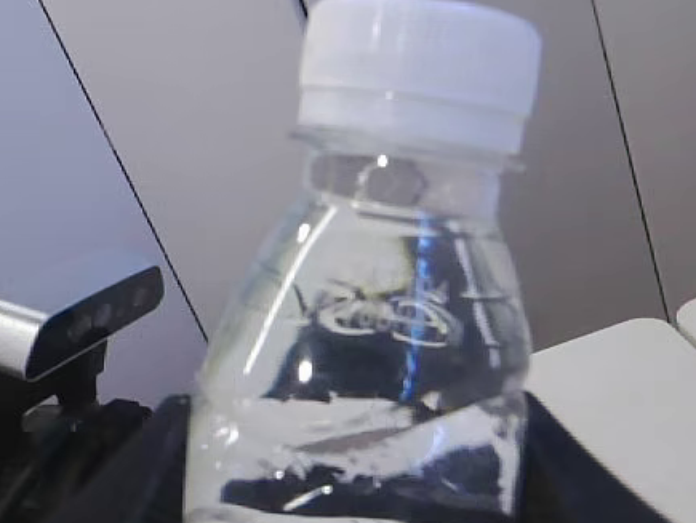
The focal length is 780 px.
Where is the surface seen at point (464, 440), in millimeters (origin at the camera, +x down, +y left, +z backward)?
(22, -15, -98)

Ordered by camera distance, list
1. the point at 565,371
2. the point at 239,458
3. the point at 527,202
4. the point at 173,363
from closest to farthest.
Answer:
the point at 239,458 → the point at 565,371 → the point at 527,202 → the point at 173,363

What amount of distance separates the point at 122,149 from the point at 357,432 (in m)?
1.287

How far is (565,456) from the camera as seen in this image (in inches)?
3.74

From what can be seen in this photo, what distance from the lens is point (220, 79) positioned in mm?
1240

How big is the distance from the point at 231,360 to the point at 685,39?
131.9 cm

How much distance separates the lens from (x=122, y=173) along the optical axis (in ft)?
4.321

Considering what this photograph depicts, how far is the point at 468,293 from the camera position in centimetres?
10.1

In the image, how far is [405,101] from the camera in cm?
9.8

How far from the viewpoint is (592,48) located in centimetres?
125.2

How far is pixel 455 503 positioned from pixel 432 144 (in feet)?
0.146

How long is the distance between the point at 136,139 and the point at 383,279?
1.268 m

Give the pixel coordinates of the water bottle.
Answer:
(364,424)

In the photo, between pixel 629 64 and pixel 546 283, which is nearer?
pixel 629 64

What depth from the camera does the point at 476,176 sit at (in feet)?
0.337

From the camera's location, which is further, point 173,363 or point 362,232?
point 173,363

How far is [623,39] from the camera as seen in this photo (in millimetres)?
1246

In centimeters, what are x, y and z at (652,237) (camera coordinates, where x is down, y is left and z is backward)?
(-4.2, -53.4, -138.3)
